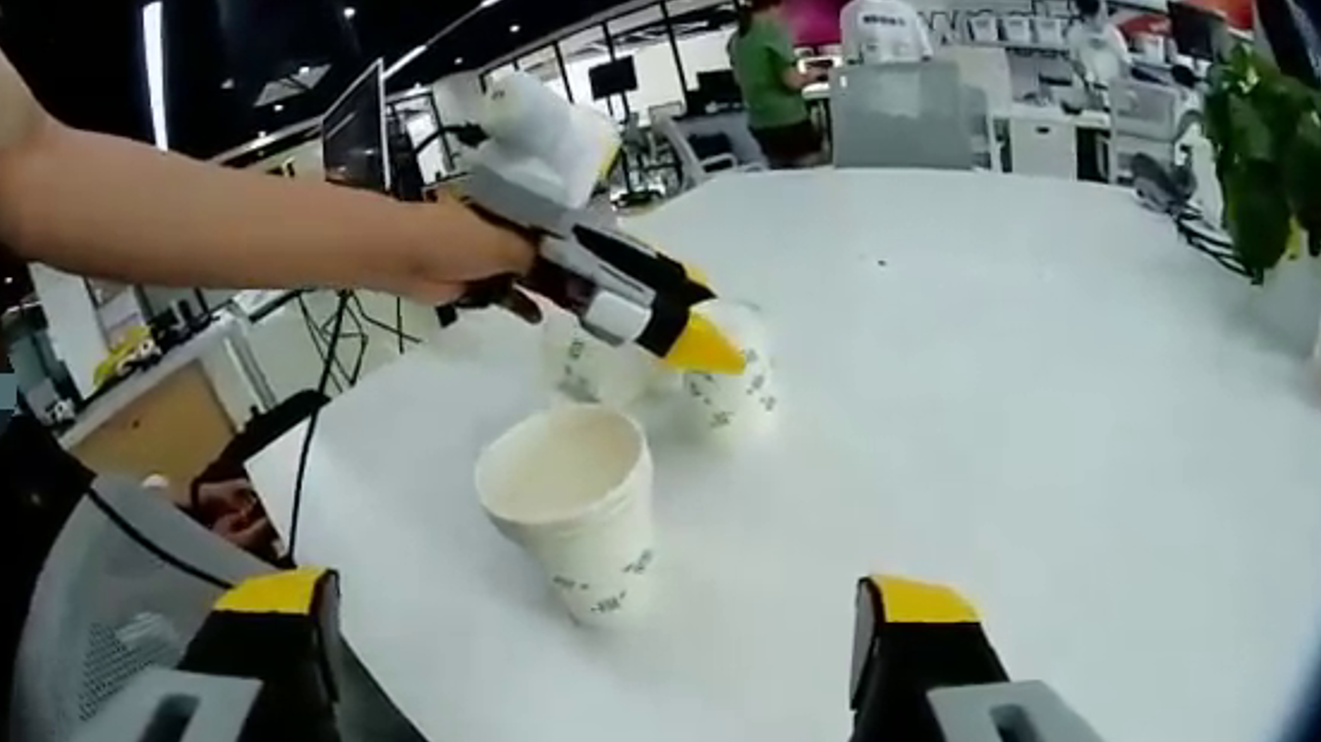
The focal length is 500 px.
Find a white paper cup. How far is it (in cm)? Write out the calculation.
Position in the image: (561, 482)
Opposite edges: (486, 514), (649, 514)
Span in pixels = 649 - 486 = 163 px
Physical span ~ 6.5 cm
Distance = focal length * physical span / span in pixels = 500 * 6.5 / 163 = 19.9 cm
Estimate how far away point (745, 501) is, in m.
0.276
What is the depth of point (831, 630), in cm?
18.3
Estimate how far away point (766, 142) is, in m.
2.084
